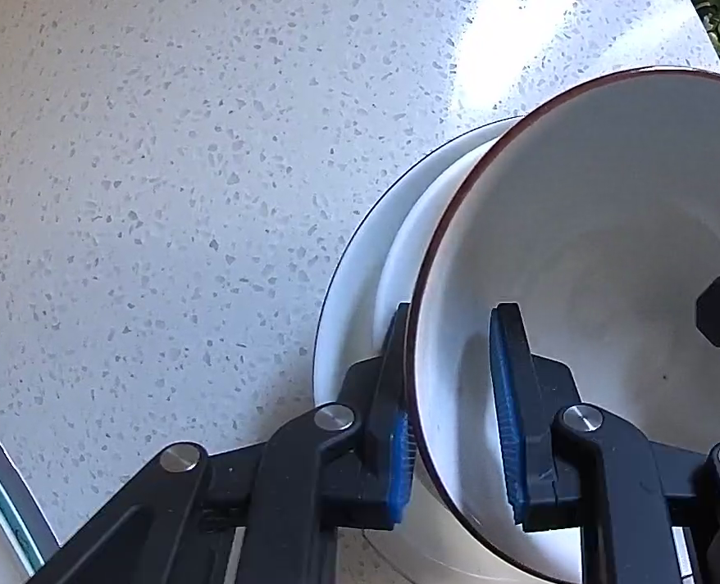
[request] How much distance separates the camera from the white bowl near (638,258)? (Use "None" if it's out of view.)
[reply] 0.134m or so.
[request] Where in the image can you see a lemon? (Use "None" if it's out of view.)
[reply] None
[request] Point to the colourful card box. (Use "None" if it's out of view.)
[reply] None
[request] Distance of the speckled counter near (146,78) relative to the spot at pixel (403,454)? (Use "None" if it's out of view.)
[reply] 0.175m or so.
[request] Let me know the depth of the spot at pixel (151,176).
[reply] About 0.178m from the camera.
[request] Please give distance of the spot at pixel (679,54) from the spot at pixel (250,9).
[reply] Best guess: 0.210m.
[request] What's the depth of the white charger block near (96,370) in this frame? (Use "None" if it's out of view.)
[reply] None
